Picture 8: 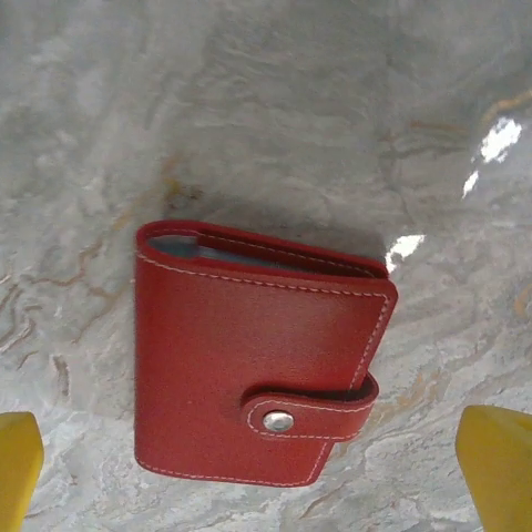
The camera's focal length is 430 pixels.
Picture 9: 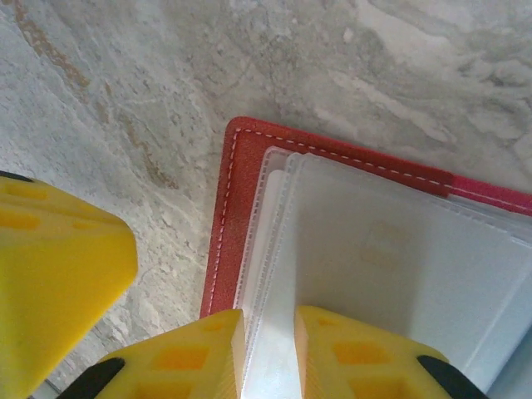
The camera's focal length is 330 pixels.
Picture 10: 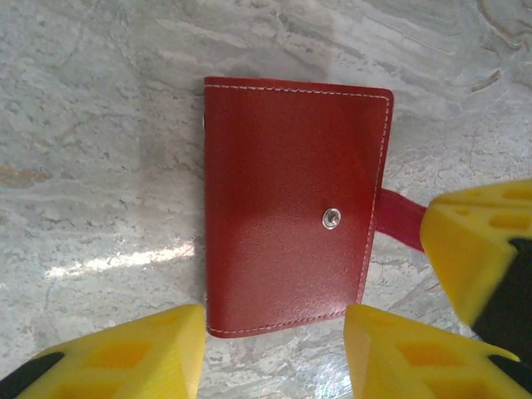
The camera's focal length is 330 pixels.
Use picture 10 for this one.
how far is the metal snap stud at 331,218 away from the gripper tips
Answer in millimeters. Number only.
57
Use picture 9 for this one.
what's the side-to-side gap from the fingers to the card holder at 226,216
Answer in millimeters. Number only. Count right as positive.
-14
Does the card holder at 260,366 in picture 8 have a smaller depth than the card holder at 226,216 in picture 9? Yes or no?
no
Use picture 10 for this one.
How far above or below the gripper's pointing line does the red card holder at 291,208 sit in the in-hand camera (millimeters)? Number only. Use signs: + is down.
-13
